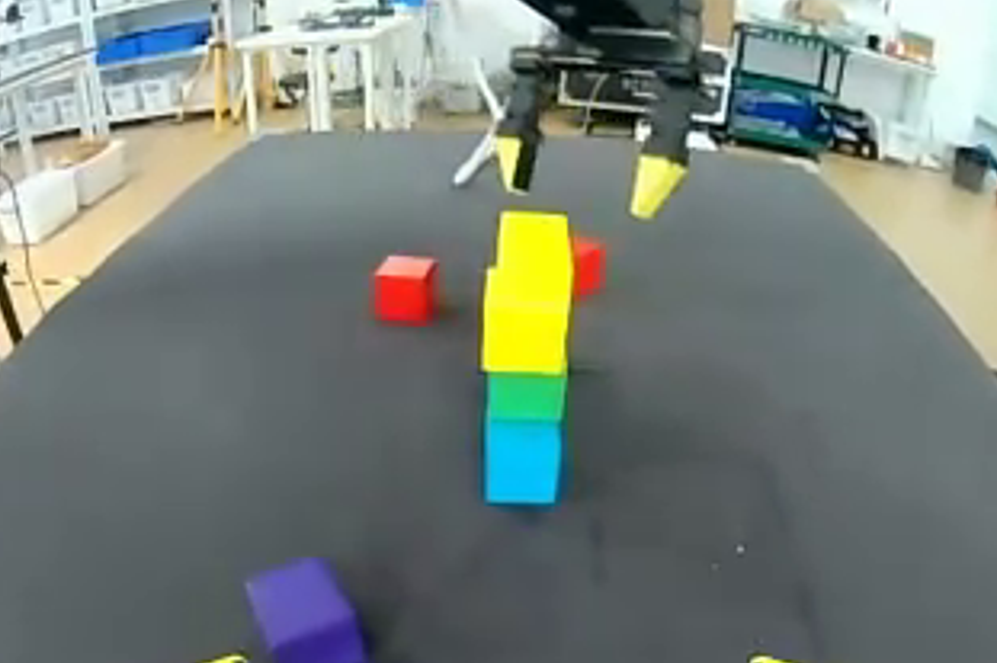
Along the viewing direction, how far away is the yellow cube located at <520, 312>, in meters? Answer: Close to 0.241 m.
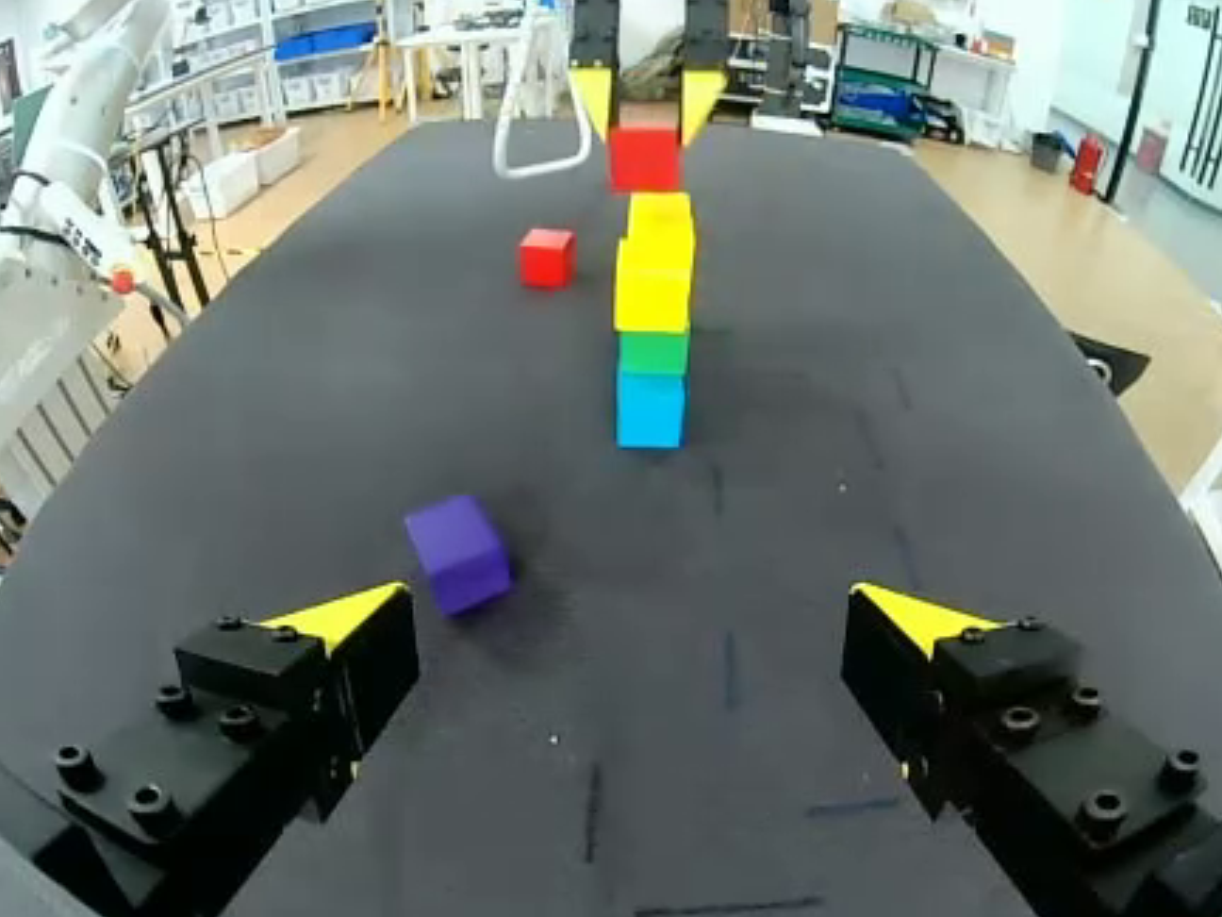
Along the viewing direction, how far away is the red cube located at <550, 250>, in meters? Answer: Close to 0.381 m.
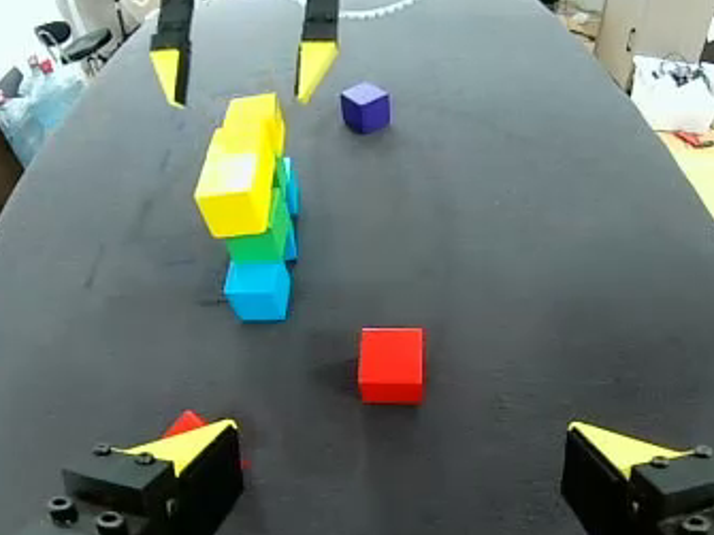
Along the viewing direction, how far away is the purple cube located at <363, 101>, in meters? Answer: Close to 0.354 m.
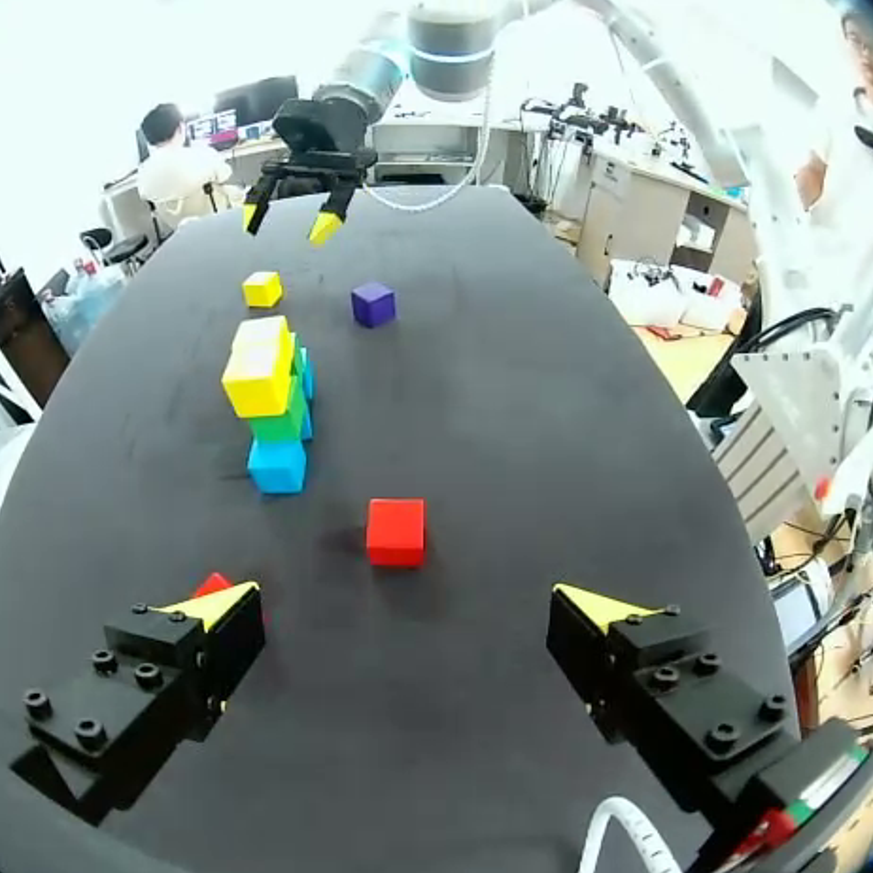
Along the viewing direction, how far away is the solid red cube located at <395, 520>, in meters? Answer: Close to 0.220 m.
